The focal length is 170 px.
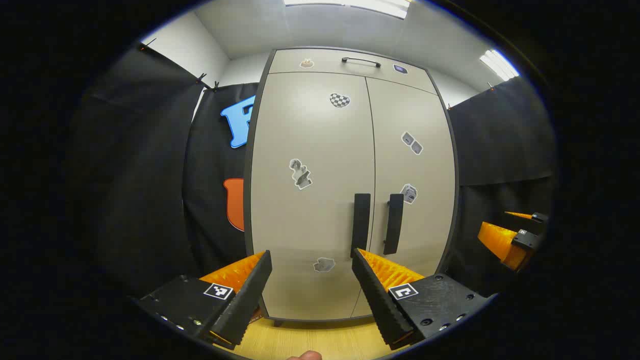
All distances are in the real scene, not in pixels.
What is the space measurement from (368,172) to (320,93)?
0.226 metres

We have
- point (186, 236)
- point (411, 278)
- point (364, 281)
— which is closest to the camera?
point (411, 278)

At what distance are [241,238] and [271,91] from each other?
743mm

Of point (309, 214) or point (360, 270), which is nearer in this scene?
point (360, 270)

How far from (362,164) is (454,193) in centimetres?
28.2

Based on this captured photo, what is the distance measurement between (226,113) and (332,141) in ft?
2.476

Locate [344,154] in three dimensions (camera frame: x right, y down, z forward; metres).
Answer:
(0.049, -0.057, 0.315)

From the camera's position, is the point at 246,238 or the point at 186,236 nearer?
the point at 246,238

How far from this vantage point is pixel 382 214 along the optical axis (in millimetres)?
316

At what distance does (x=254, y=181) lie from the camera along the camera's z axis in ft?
0.987

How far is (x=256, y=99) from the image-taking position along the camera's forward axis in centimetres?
30.5

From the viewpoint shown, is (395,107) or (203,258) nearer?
(395,107)

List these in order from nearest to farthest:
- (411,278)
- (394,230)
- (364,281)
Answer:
(411,278), (364,281), (394,230)

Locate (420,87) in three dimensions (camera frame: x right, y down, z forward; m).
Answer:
(0.299, -0.313, 0.340)

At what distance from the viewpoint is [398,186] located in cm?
31.9

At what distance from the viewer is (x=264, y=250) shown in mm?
300

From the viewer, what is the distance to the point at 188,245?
0.563 metres

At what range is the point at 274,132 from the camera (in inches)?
12.07

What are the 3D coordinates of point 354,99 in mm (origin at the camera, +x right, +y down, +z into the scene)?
(78, -209, 324)

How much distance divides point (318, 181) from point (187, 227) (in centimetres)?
78.6

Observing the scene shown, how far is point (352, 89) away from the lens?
32.6 cm

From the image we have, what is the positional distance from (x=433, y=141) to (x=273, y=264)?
0.504 meters

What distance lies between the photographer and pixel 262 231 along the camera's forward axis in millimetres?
300
